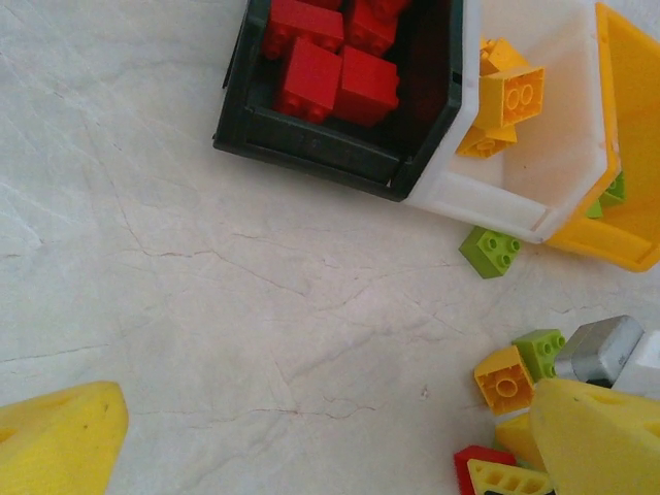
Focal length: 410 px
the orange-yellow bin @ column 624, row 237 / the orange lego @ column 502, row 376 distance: 156 millimeters
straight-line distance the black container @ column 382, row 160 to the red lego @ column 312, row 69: 68 millimeters
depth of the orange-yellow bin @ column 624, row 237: 315 millimeters
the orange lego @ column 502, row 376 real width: 33 millimeters
